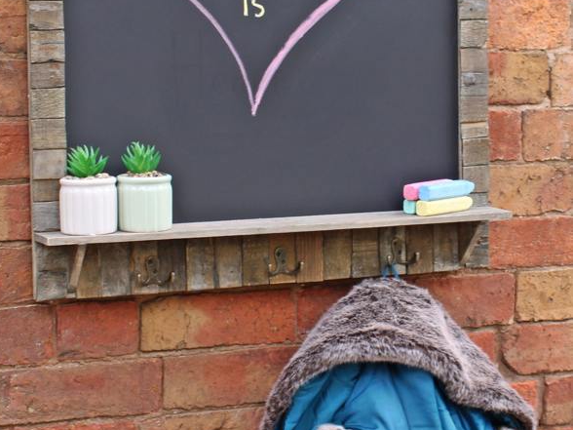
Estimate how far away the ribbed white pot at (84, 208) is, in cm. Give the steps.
Opposite edges: (88, 177), (88, 236)
Real size ≈ 11.7 cm
Size in the image = 236 - 177 = 59 px
Focal length ≈ 1130 px
Depth = focal length × real size / size in the image = 1130 × 11.7 / 59 = 224.1 cm
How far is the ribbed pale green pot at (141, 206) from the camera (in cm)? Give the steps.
Opposite edges: (144, 174), (144, 233)
Real size ≈ 11.7 cm
Size in the image = 233 - 174 = 59 px
Depth = focal length × real size / size in the image = 1130 × 11.7 / 59 = 224.1 cm
